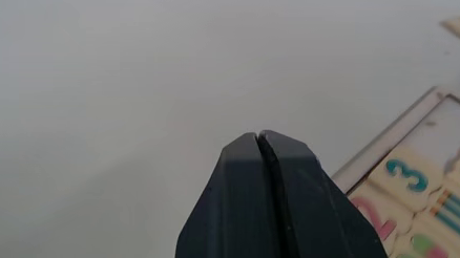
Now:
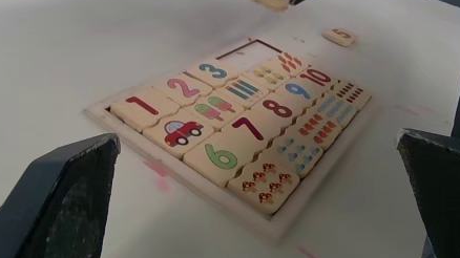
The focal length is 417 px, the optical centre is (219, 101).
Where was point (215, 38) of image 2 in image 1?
[394, 97]
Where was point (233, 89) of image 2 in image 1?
[442, 214]
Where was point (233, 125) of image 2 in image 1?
out of view
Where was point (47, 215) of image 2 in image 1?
on the gripper
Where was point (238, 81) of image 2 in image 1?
[445, 193]
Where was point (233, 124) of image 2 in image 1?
out of view
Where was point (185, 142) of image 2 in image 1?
out of view
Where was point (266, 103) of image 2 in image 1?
out of view
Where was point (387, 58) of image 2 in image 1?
out of view
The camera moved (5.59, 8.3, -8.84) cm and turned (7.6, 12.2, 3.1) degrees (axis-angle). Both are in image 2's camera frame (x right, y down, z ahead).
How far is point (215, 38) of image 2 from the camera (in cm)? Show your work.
Match in image 1: (394, 97)
Lens distortion: small
With the camera's turn undone = (394, 97) rotated by (-7.6, -12.2, -3.1) degrees = (298, 145)
Parallax in y = 145 − 38 = 107 px
Pixels from centre = 145 − 101 = 44 px
Depth = (focal length × move down − pixels from centre × move ahead) / parallax = (417 × 8.3 − 44 × (-8.84)) / 107 = (3461.1 − (-388.96)) / 107 = 3850.06 / 107 = 36.0 cm
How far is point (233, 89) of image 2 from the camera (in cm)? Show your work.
Match in image 1: (442, 214)
Lens distortion: small
With the camera's turn undone = (442, 214) rotated by (-7.6, -12.2, -3.1) degrees = (351, 254)
Parallax in y = 254 − 89 = 165 px
Pixels from centre = 254 − 101 = 153 px
Depth = (focal length × move down − pixels from centre × move ahead) / parallax = (417 × 8.3 − 153 × (-8.84)) / 165 = (3461.1 − (-1352.52)) / 165 = 4813.62 / 165 = 29.2 cm
